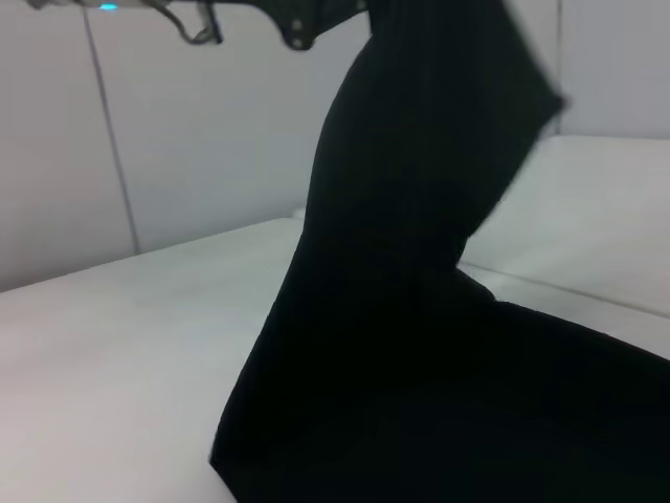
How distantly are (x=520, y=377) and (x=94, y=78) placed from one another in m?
0.586

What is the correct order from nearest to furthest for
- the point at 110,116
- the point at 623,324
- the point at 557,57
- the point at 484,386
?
1. the point at 484,386
2. the point at 623,324
3. the point at 110,116
4. the point at 557,57

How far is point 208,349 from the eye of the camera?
19.36 inches

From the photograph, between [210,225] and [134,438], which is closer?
[134,438]

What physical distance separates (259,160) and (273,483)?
1.979 feet

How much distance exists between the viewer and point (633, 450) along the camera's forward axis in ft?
1.022

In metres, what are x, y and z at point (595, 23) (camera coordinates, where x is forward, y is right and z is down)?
(1.064, 0.421, -0.381)

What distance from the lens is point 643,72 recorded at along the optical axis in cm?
102.0

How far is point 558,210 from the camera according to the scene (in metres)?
0.736

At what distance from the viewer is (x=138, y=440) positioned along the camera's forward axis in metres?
0.381

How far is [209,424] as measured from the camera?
1.273 feet

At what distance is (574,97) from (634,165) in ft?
0.908

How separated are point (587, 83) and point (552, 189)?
0.374 meters

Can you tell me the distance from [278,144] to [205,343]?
0.437 m

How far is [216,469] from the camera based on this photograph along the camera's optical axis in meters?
0.341

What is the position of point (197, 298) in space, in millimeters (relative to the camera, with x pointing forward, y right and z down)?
(603, -137, 43)

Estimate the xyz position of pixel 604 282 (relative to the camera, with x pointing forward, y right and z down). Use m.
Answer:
(0.519, 0.214, 0.024)

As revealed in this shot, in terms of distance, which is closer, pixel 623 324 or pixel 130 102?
pixel 623 324

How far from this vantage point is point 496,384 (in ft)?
1.248

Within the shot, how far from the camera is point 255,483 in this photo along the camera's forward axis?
0.323 metres

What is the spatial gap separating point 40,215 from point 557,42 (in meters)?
0.883

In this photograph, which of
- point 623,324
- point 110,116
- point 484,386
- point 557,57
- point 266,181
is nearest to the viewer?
point 484,386

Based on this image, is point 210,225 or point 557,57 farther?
point 557,57
